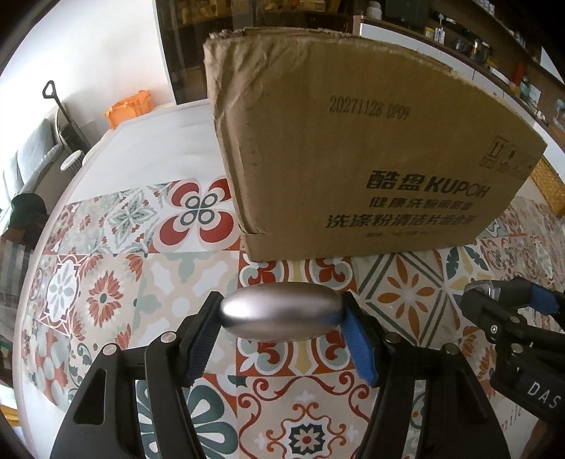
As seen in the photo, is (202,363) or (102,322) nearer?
(202,363)

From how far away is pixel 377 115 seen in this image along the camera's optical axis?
65 mm

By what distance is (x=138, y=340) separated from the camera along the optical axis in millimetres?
134

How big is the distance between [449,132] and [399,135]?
0.093 ft

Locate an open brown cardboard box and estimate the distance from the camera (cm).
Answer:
(357,148), 8.0 cm

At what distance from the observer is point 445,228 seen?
0.453ft

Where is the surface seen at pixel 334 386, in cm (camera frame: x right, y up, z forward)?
(3.7, -9.8, 11.9)

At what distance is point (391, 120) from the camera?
67 mm

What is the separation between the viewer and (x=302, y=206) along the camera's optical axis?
0.365 ft

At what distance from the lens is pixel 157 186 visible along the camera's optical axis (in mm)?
231

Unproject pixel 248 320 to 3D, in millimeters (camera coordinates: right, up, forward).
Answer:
(-15, -36, 93)

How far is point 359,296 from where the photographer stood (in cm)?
15.5

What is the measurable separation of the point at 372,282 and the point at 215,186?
18.1 cm

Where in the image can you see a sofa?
(32, 155)

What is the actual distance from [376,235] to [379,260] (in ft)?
0.132

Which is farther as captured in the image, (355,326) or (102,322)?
(102,322)

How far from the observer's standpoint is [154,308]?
0.150m

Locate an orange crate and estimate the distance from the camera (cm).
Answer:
(129, 108), 87.4 cm

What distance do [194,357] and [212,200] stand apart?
0.173 meters
